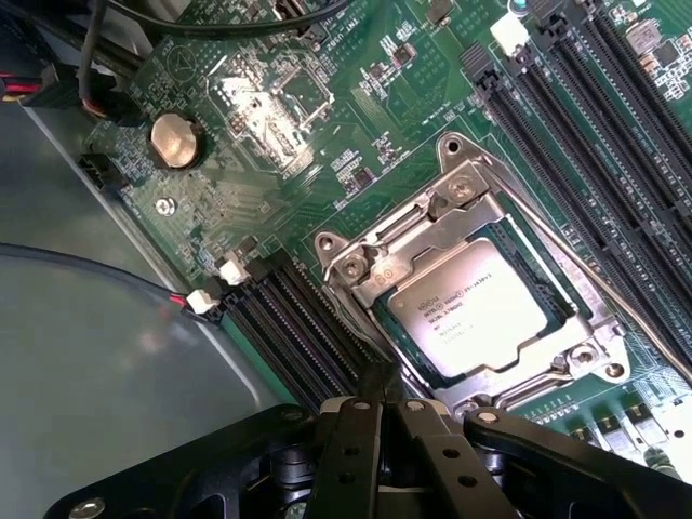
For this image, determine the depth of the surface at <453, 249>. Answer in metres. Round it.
0.14

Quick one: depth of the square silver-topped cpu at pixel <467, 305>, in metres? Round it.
0.15

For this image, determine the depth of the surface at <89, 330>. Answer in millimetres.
141

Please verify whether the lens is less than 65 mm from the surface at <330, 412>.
no

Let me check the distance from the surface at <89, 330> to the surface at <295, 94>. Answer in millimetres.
107

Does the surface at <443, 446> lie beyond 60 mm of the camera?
yes

